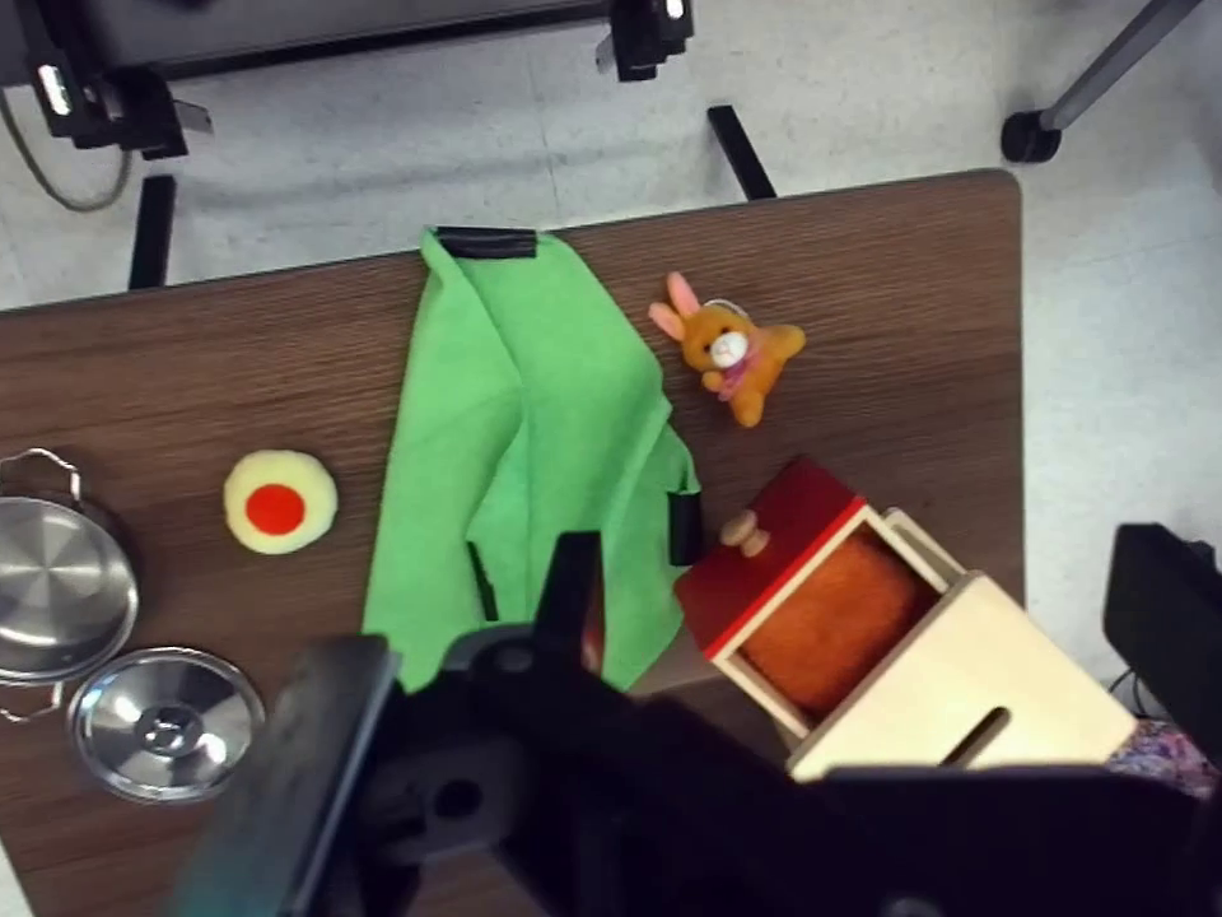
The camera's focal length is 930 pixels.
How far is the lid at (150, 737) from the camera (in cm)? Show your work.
Actual span: about 9.3 cm
Edge pixels: (118, 794), (201, 652)
Span in the image = sqrt((201 - 118)^2 + (794 - 652)^2) = 164 px
Depth = focal length * actual span / span in the image = 930 * 9.3 / 164 = 52.7 cm
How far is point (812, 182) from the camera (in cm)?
118.2
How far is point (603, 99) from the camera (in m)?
1.100
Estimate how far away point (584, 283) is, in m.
0.490
